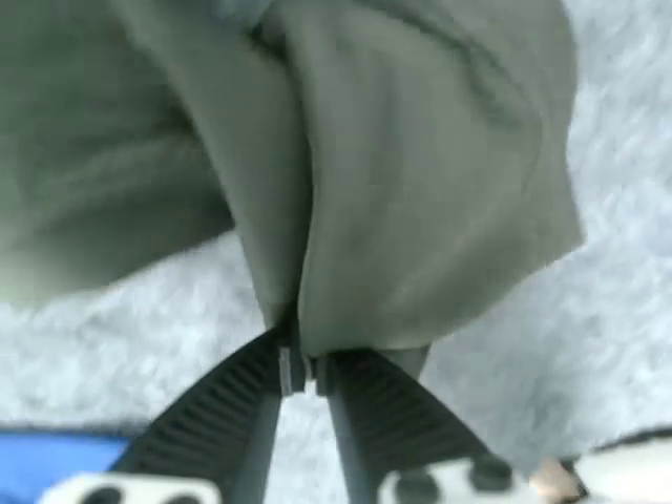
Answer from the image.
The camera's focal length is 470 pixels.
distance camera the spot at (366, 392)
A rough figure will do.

about 0.10 meters

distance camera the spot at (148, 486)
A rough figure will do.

about 0.07 meters

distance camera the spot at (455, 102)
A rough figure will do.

about 0.13 meters

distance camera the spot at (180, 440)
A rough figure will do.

about 0.09 meters

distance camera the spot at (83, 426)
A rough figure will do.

about 0.19 meters

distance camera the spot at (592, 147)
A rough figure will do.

about 0.15 meters

